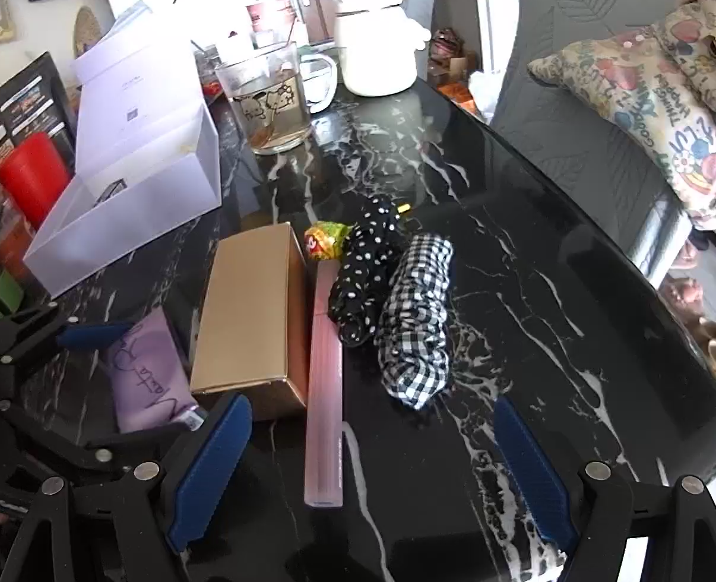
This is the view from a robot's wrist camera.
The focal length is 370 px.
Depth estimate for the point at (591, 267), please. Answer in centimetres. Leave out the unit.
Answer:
18.1
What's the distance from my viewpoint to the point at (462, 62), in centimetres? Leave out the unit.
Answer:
190.5
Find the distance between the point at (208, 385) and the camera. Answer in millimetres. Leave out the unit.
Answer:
137
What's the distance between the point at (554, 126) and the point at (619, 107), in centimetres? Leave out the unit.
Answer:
18.7
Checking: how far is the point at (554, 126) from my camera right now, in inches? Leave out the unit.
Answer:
15.8
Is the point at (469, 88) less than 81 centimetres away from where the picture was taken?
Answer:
no
